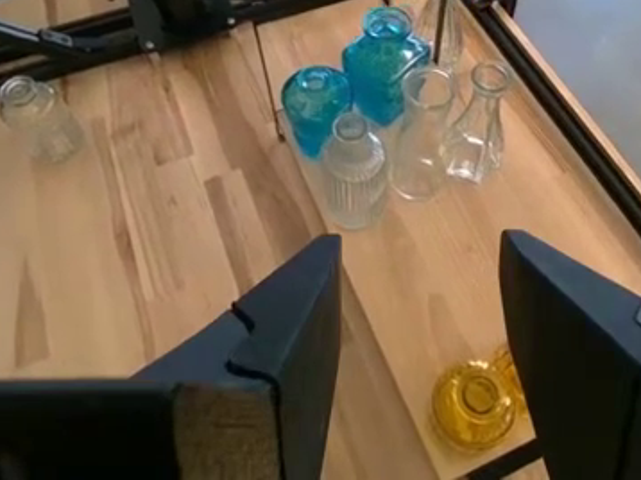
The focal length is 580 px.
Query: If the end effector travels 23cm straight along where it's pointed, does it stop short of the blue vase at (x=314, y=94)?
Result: Yes.
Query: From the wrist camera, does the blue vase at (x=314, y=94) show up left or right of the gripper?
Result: Hmm, left.
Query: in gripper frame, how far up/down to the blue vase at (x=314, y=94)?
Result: The gripper should go 8.0cm down.
